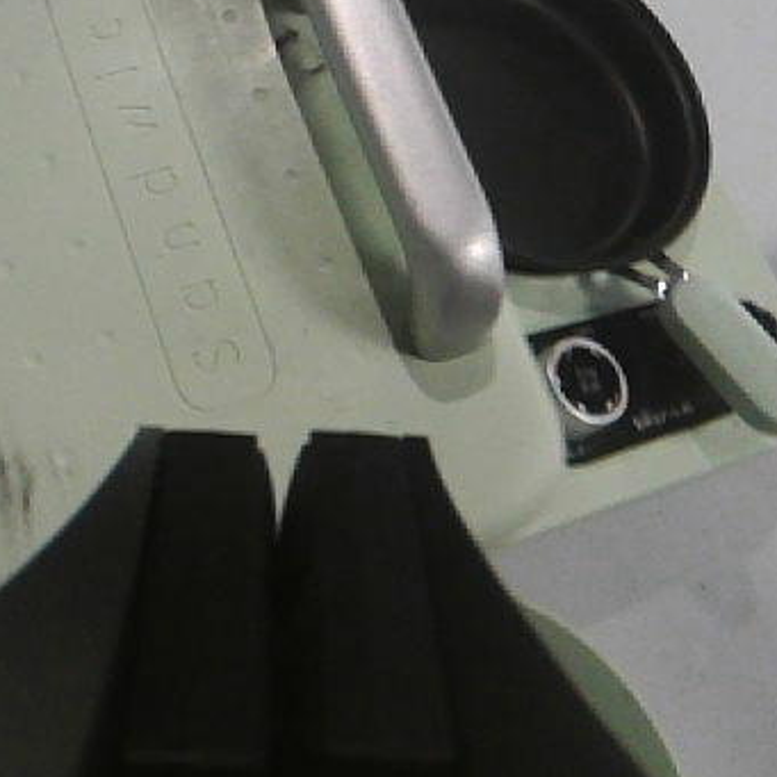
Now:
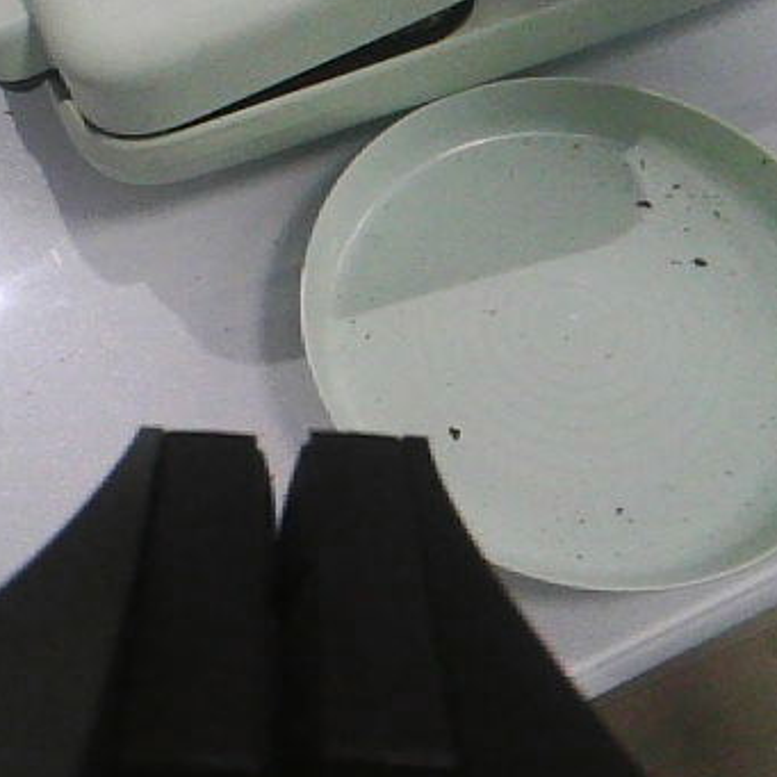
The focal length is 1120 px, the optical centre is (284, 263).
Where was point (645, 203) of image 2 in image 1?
hidden
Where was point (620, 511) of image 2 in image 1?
out of view
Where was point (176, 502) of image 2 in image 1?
on the gripper
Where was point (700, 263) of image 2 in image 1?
out of view
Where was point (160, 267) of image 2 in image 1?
hidden
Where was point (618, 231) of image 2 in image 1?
hidden
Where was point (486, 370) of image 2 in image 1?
out of view
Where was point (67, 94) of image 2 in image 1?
out of view
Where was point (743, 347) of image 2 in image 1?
out of view
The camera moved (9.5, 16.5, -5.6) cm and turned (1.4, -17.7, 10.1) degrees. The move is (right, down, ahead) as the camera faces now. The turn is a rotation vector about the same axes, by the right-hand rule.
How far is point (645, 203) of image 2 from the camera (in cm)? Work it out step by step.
Match in image 1: hidden, so can't triangulate
Depth ≈ 41.3 cm
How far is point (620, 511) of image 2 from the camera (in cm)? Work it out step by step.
Match in image 1: out of view, so can't triangulate
Depth ≈ 35.7 cm
